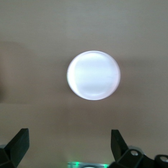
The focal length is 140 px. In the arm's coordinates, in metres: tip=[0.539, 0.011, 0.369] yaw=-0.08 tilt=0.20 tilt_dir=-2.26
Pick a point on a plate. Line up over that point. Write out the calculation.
Plate: pixel (94, 75)
Going straight down, the gripper lands at: (88, 70)
Offset right in the picture ≈ 0.022 m
Offset up in the picture ≈ -0.020 m
Picture right, in the arm's axes = (cos(yaw), sin(yaw)) = (cos(-0.08), sin(-0.08)) = (0.997, -0.080)
Picture up, in the arm's axes = (-sin(yaw), cos(yaw)) = (0.080, 0.997)
Move = offset right · picture right + offset up · picture up = 0.022 · (0.997, -0.080) + (-0.020) · (0.080, 0.997) = (0.020, -0.022) m
Target = tip + move = (0.539, 0.011) + (0.020, -0.022) = (0.559, -0.011) m
Distance to move = √(0.020² + (-0.022)²) = 0.030 m
Lined up already (within 0.02 m)? 0.030 ≥ 0.02, so no
